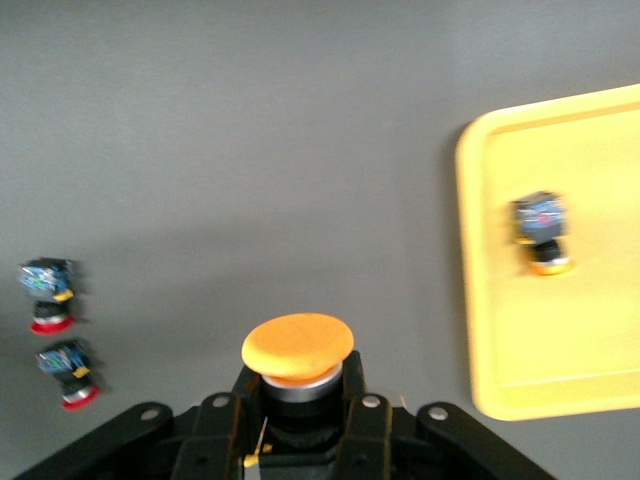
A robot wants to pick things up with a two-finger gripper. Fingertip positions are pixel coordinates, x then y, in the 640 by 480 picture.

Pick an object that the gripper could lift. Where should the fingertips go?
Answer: [[503, 250], [571, 213]]

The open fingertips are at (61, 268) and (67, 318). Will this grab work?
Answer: No

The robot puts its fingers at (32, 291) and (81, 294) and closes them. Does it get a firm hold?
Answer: Yes

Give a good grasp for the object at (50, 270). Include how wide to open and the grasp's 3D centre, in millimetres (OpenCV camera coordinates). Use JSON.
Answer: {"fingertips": [[30, 309], [86, 275]], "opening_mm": 86, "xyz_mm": [-295, 57, 426]}

